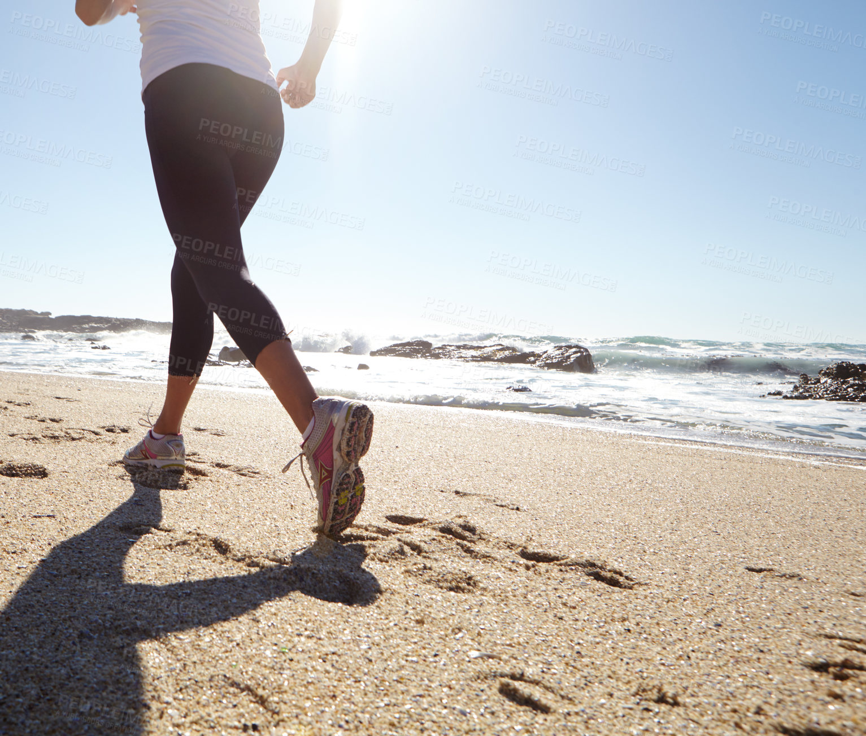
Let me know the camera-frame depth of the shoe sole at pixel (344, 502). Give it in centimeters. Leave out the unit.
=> 136.6
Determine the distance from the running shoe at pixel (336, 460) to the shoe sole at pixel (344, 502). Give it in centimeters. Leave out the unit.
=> 8.3
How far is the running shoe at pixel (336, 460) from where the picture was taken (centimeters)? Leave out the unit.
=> 135.7
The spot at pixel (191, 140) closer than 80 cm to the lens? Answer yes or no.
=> no
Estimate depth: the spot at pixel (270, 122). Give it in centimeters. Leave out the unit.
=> 156.2
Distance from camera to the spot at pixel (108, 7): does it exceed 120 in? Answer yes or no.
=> no
